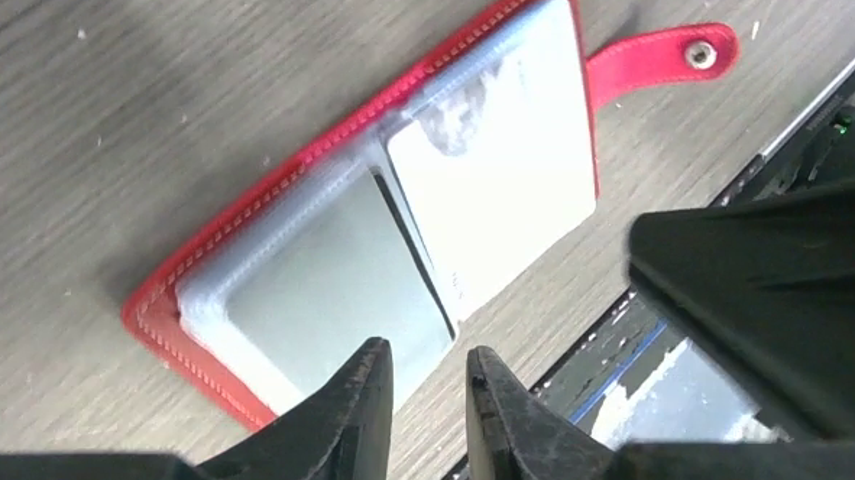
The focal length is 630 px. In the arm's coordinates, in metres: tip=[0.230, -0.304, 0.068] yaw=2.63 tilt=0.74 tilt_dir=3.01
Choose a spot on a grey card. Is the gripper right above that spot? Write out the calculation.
Grey card: pixel (329, 285)
Going straight down, the gripper lands at: (347, 287)
Gap right in the picture ≈ -0.006 m
Gap up in the picture ≈ 0.004 m
Picture right, in the arm's axes = (cos(yaw), sin(yaw)) = (cos(2.63), sin(2.63)) = (-0.872, 0.490)
Picture up, in the arm's axes = (-sin(yaw), cos(yaw)) = (-0.490, -0.872)
Move = gap right · picture right + gap up · picture up = -0.006 · (-0.872, 0.490) + 0.004 · (-0.490, -0.872) = (0.003, -0.006) m
New position = tip + move = (0.230, -0.304) + (0.003, -0.006) = (0.233, -0.310) m
Length of the move = √(0.003² + (-0.006)²) = 0.007 m
Lined up (within 0.02 m)? 0.007 < 0.02, so yes
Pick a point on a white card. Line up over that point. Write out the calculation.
White card: pixel (495, 177)
Going straight down, the gripper lands at: (347, 287)
Gap right in the picture ≈ 0.063 m
Gap up in the picture ≈ 0.010 m
Picture right, in the arm's axes = (cos(yaw), sin(yaw)) = (cos(2.63), sin(2.63)) = (-0.872, 0.490)
Picture up, in the arm's axes = (-sin(yaw), cos(yaw)) = (-0.490, -0.872)
Move = gap right · picture right + gap up · picture up = 0.063 · (-0.872, 0.490) + 0.010 · (-0.490, -0.872) = (-0.060, 0.022) m
New position = tip + move = (0.230, -0.304) + (-0.060, 0.022) = (0.170, -0.282) m
Length of the move = √((-0.060)² + 0.022²) = 0.064 m
Already lined up (within 0.02 m)? 0.064 ≥ 0.02, so no
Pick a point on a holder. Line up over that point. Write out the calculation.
Holder: pixel (332, 159)
Going straight down, the gripper lands at: (347, 287)
Gap right in the picture ≈ 0.005 m (as if seen from straight overhead; perspective puts the point's pixel left of the landing spot)
Gap up in the picture ≈ 0.032 m
Picture right, in the arm's axes = (cos(yaw), sin(yaw)) = (cos(2.63), sin(2.63)) = (-0.872, 0.490)
Picture up, in the arm's axes = (-sin(yaw), cos(yaw)) = (-0.490, -0.872)
Move = gap right · picture right + gap up · picture up = 0.005 · (-0.872, 0.490) + 0.032 · (-0.490, -0.872) = (-0.020, -0.025) m
New position = tip + move = (0.230, -0.304) + (-0.020, -0.025) = (0.210, -0.329) m
Length of the move = √((-0.020)² + (-0.025)²) = 0.032 m
Already lined up (within 0.02 m)? 0.032 ≥ 0.02, so no
